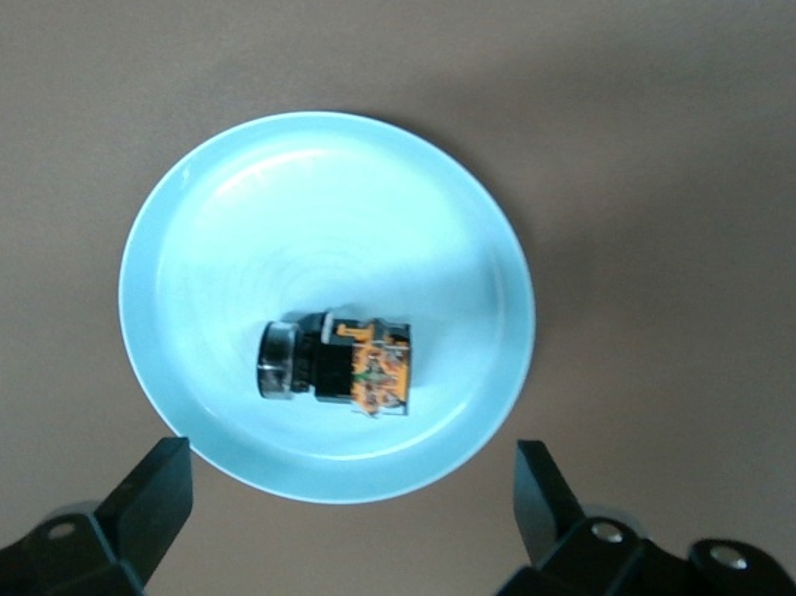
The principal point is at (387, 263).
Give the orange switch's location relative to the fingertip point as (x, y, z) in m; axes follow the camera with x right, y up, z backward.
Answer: (-0.009, 0.019, -0.070)
